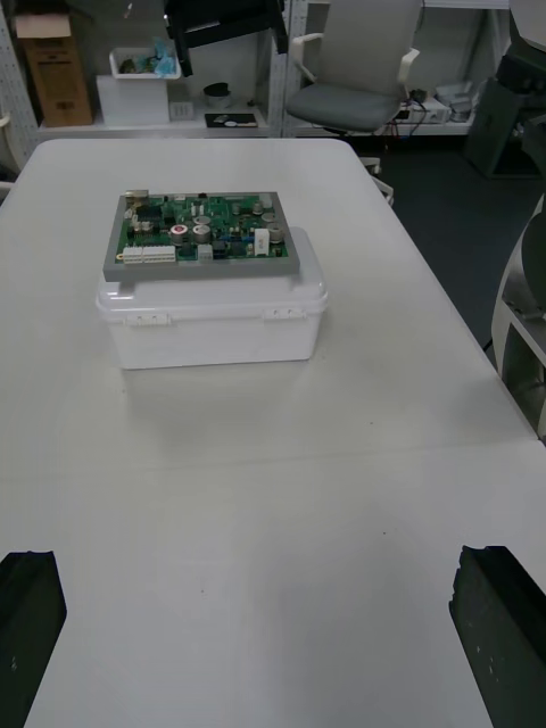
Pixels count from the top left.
From the lens, the spot at pixel [88, 400] is about 20 inches away.
The z-distance from the camera to the spot at pixel [238, 229] is 19 inches.
The distance from the camera to the spot at pixel [116, 30] is 95 inches.
Between the spot at pixel [501, 85] and the spot at pixel [358, 464], the distance is 117 inches.
Looking at the spot at pixel [501, 85] and the spot at pixel [358, 464], the camera sits closer to the spot at pixel [358, 464].
The spot at pixel [458, 139] is at a depth of 119 inches.
The distance from the camera to the spot at pixel [421, 364] is 23 inches.
Measured in 3D, the distance from the spot at pixel [458, 139] to the spot at pixel [116, 30] is 88 inches.
